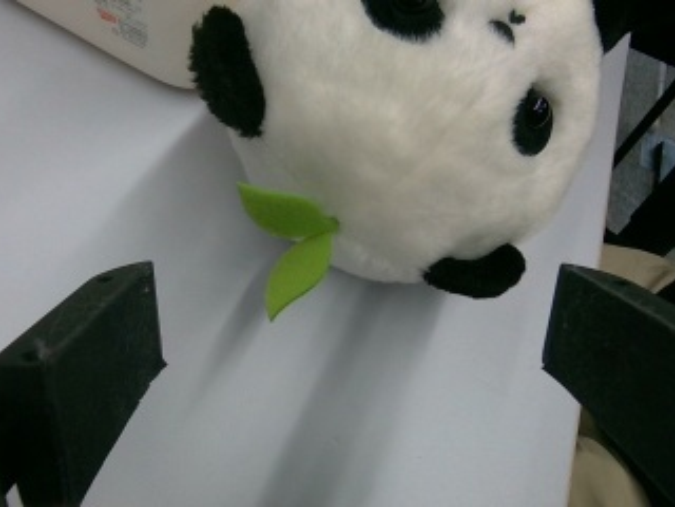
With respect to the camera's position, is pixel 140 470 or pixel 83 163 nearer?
pixel 140 470

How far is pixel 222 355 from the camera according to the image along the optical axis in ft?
0.569

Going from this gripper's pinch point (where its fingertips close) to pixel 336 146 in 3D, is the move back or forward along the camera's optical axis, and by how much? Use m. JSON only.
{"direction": "forward", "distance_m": 0.023}

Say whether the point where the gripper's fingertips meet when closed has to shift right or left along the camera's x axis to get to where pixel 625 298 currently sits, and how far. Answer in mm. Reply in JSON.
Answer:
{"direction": "right", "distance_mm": 43}

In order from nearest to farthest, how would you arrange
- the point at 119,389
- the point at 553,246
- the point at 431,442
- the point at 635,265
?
1. the point at 119,389
2. the point at 431,442
3. the point at 553,246
4. the point at 635,265

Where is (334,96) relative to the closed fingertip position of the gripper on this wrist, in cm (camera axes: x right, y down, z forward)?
(-0.4, -5.2, 1.7)

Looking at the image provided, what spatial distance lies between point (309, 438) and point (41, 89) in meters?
0.203

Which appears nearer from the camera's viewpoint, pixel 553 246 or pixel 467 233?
pixel 467 233

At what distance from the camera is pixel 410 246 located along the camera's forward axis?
6.12 inches

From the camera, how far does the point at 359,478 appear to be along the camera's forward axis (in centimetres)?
16.4

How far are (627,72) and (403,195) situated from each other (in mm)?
1764

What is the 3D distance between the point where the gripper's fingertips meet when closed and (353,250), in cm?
5.0

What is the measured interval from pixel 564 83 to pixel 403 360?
0.114 m

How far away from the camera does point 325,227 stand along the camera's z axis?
156 millimetres

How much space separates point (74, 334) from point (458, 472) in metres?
0.153

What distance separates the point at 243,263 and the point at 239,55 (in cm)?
8.7

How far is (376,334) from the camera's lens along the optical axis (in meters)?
0.192

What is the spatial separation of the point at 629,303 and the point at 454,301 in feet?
0.439

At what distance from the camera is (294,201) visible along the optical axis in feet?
0.494

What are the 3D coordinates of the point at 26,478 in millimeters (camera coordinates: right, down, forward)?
(-45, 32, 63)

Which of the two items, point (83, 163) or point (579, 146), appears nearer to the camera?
point (579, 146)

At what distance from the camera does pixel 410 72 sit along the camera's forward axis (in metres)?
0.128

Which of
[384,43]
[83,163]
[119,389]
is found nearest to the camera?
[119,389]

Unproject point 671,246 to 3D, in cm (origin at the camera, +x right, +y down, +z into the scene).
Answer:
(38.1, -0.8, 54.1)

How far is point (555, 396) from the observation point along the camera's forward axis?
0.648 ft

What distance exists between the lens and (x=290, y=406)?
6.71 inches

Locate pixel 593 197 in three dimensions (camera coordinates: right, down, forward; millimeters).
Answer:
(142, -31, 261)
